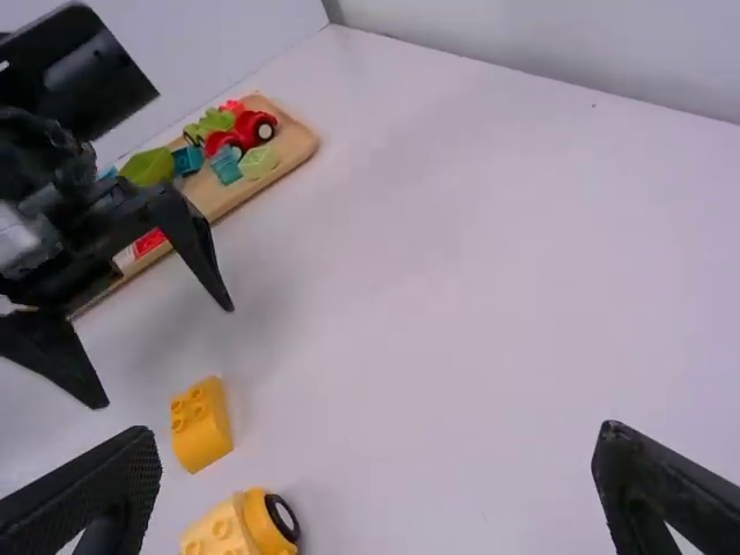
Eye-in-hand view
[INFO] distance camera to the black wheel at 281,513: 0.245 m
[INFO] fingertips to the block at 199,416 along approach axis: 0.156 m
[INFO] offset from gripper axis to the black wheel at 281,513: 0.050 m left, 0.147 m down
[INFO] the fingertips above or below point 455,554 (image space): above
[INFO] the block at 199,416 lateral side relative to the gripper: left
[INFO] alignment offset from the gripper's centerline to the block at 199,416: 0.114 m left, 0.134 m down
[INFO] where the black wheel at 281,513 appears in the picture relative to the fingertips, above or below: below
